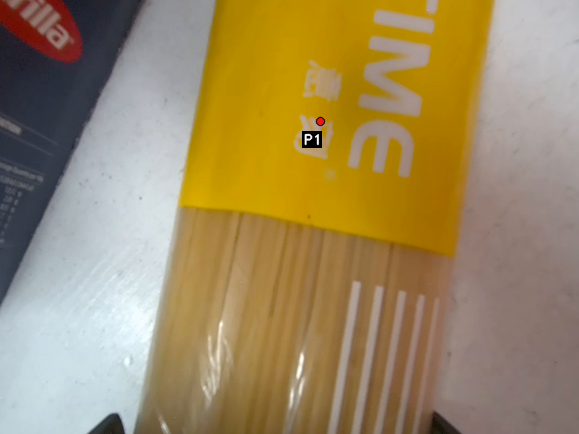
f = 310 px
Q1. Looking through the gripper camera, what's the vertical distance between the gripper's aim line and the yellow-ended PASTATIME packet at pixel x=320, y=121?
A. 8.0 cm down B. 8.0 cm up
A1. B

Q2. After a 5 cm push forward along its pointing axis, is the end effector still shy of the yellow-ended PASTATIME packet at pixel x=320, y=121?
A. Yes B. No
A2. B

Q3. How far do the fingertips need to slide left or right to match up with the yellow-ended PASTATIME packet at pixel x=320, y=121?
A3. 1.5 cm to the right

